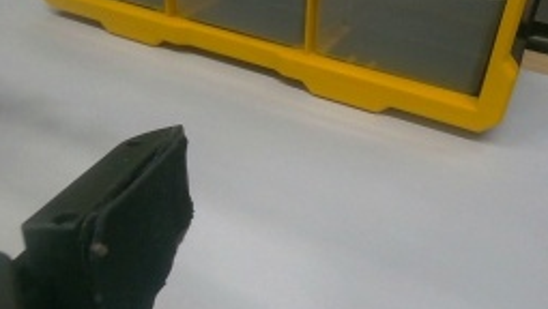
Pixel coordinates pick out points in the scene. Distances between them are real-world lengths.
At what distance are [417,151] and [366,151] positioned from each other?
0.032 metres

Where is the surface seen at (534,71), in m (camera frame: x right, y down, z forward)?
(0.216, -0.069, 0.363)

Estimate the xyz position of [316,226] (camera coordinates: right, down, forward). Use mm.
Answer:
(22, 35, 230)

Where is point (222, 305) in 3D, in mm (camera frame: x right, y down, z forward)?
(-20, 61, 195)

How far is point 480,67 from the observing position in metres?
0.268

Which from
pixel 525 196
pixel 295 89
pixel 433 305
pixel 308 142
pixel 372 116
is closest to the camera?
pixel 433 305

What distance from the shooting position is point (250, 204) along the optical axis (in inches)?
9.53

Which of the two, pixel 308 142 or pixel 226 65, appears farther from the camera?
pixel 226 65

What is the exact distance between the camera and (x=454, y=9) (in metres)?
0.257

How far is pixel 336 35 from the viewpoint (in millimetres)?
308

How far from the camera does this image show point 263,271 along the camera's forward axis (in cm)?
20.9

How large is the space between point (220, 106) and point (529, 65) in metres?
0.286

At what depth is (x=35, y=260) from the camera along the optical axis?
68 millimetres

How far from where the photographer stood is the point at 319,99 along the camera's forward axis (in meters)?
0.323

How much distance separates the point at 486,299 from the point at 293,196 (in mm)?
104

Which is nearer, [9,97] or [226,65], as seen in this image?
[9,97]

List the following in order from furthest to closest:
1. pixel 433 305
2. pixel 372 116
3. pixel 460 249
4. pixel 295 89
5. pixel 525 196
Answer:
pixel 295 89
pixel 372 116
pixel 525 196
pixel 460 249
pixel 433 305

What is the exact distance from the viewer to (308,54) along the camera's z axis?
0.322m

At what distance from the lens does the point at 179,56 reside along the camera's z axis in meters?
0.370

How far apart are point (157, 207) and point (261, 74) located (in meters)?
0.277

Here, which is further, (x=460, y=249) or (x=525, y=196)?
(x=525, y=196)

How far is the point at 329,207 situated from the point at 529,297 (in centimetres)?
10.0

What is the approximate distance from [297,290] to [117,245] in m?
0.140
